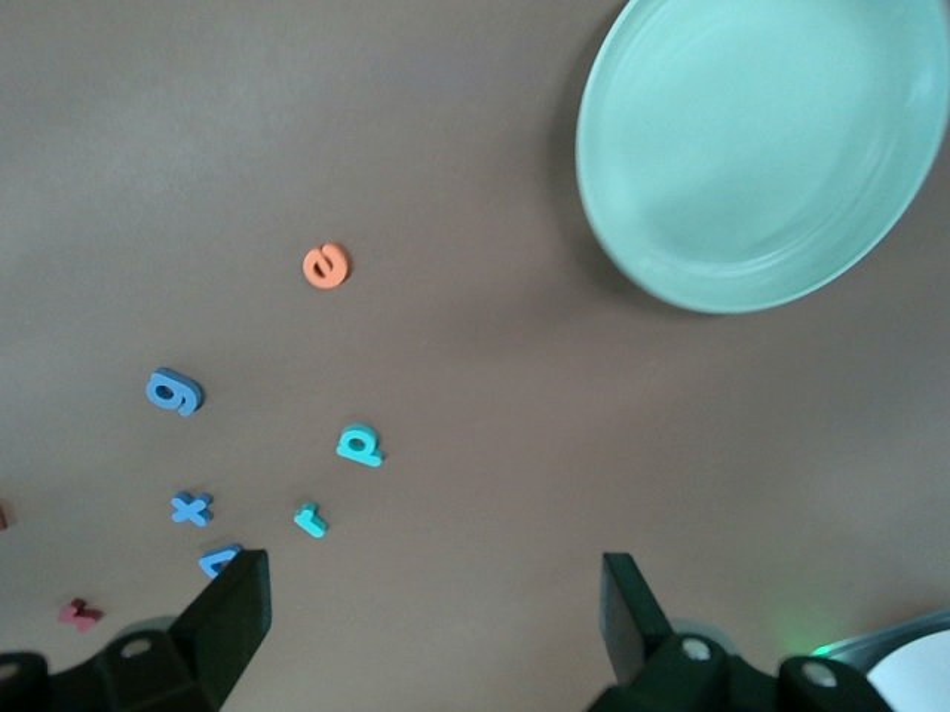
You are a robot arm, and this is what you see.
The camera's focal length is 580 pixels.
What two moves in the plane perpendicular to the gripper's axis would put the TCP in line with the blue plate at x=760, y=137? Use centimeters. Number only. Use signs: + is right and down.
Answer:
17.3, -16.6
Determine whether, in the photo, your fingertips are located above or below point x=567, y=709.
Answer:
above
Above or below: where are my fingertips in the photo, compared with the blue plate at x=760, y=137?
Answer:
below
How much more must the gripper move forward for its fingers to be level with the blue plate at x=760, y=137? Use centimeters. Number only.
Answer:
18.0
